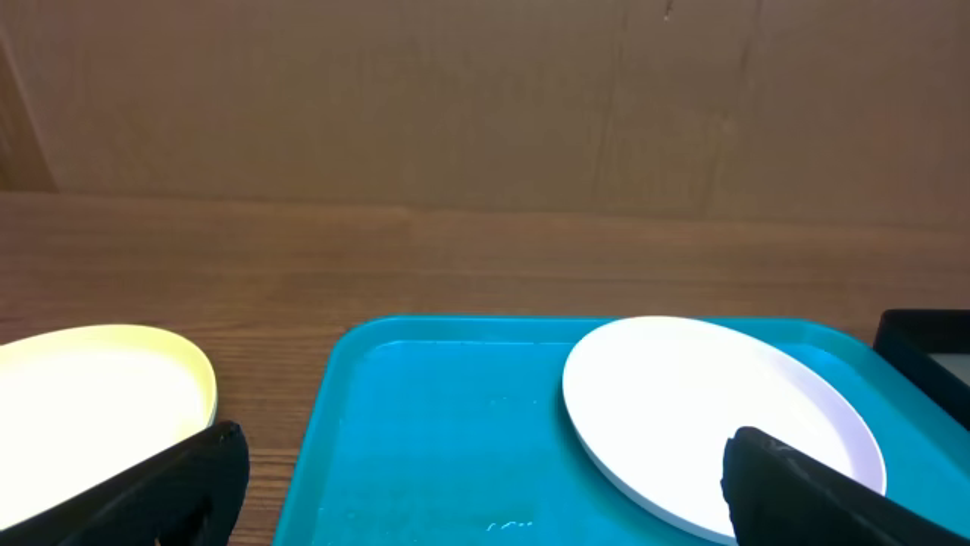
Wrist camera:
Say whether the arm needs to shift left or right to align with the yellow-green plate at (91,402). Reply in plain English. The yellow-green plate at (91,402)? left.
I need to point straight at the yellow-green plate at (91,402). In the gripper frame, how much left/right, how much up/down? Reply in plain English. It's 9.7 in left and 5.2 in down in the gripper's frame.
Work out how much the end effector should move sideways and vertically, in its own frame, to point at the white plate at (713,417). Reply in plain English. The alignment correction needed for the white plate at (713,417) in the gripper's frame is 5.9 in right and 6.1 in down.
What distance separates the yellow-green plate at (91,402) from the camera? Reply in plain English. 11.9 in or so.
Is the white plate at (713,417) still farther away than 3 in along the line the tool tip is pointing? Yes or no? Yes
